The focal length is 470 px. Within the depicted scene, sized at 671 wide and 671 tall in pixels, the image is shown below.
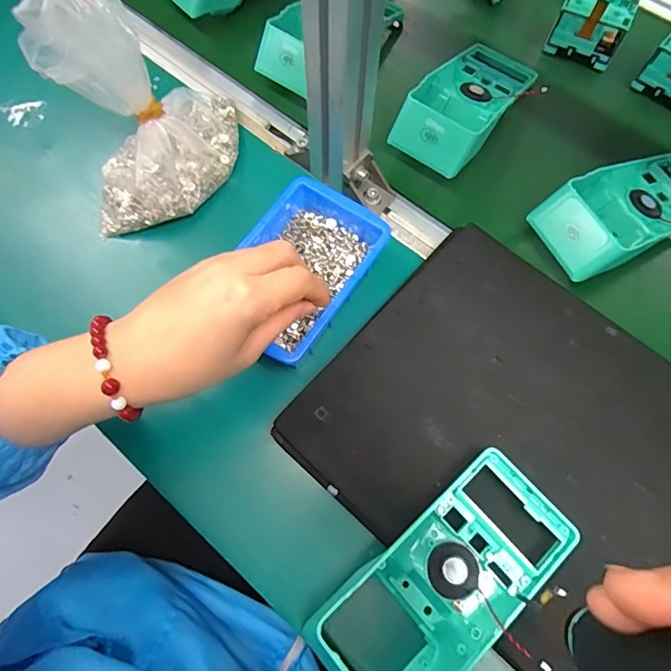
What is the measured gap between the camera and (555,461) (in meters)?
0.35

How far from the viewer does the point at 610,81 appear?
20.28 inches

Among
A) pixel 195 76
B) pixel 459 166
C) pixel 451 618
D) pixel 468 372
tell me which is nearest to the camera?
pixel 451 618

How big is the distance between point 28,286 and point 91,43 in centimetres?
26.5

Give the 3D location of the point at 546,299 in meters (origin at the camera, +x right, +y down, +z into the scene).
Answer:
(0.176, -0.030, 0.390)

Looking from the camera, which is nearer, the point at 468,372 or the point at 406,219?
the point at 468,372

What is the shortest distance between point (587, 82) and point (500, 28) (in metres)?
0.15

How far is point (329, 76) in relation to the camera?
0.33 m

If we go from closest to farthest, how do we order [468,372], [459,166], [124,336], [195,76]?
[124,336] < [468,372] < [459,166] < [195,76]

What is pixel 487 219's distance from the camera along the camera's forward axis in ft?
1.52

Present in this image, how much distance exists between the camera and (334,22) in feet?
0.96

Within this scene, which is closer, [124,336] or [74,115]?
[124,336]

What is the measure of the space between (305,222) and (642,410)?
0.31 m

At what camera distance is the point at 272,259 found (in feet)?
0.96

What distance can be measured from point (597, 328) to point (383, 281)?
0.18 metres

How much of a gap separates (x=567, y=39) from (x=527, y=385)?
0.41 m

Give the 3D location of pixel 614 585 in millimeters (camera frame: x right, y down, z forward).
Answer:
(82, 73, 141)

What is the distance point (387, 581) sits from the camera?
344 millimetres

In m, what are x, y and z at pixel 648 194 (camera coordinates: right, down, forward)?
(0.296, -0.134, 0.441)

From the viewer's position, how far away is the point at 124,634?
359 millimetres

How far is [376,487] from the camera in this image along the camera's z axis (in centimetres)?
35.2

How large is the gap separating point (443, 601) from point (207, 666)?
17.8cm

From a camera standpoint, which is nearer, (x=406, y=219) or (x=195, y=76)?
(x=406, y=219)
